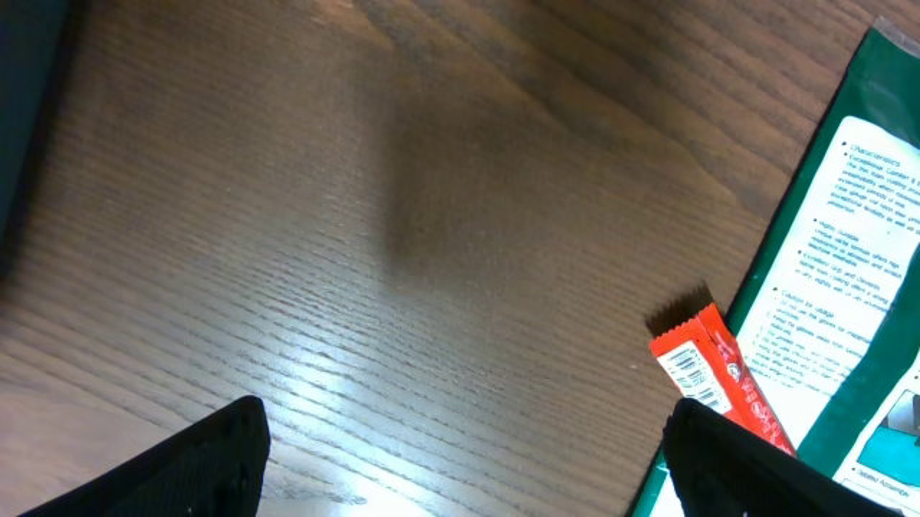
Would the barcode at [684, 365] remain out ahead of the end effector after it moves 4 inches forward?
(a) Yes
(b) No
b

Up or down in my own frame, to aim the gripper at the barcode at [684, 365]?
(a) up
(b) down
b

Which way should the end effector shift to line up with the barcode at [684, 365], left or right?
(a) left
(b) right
b

